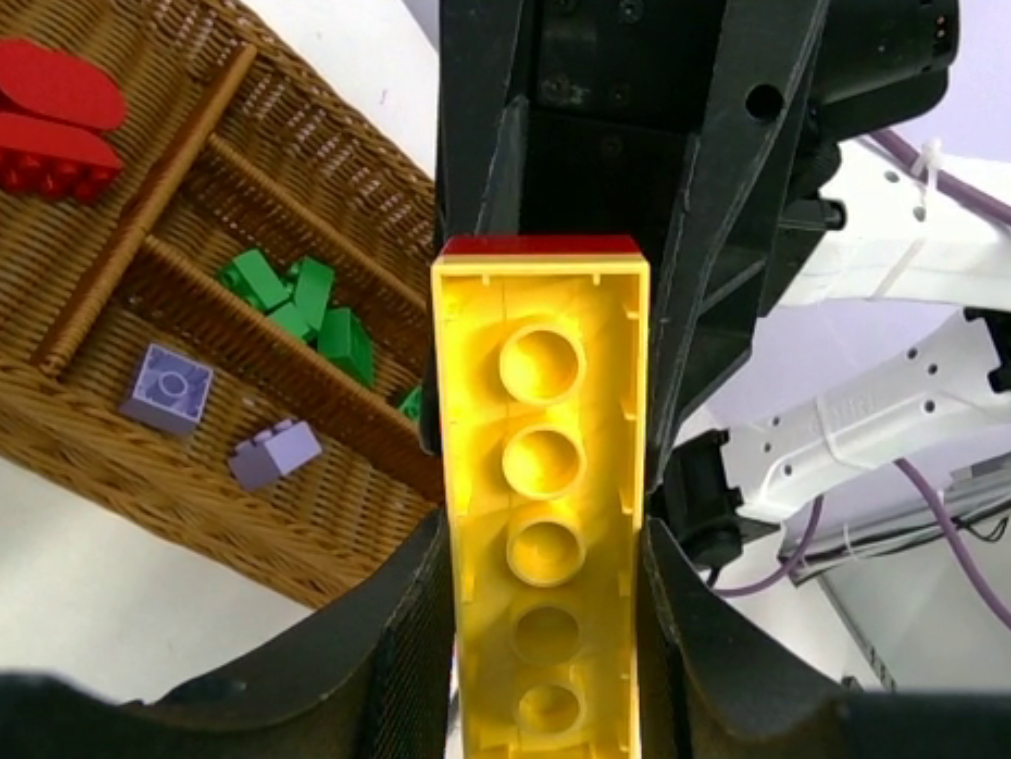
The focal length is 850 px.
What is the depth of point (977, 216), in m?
0.35
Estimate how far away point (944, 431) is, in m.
0.51
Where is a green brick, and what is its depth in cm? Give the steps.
Position in the image: (251, 279)
Edges: (234, 258), (272, 309)
Apparent size = sqrt((272 - 234)^2 + (309 - 258)^2) = 64 px
True size: about 3.3 cm
Depth = focal length * true size / apparent size = 850 * 3.3 / 64 = 43.8 cm
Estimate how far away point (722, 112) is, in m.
0.16
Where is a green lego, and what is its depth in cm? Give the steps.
Position in the image: (342, 340)
Edges: (324, 320), (373, 369)
Apparent size = sqrt((373 - 324)^2 + (369 - 320)^2) = 69 px
True size: about 4.3 cm
Depth = focal length * true size / apparent size = 850 * 4.3 / 69 = 53.0 cm
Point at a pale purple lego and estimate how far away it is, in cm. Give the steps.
Position in the image: (168, 390)
Edges: (135, 378), (203, 407)
Apparent size = sqrt((203 - 135)^2 + (407 - 378)^2) = 74 px
True size: about 3.3 cm
Depth = focal length * true size / apparent size = 850 * 3.3 / 74 = 37.9 cm
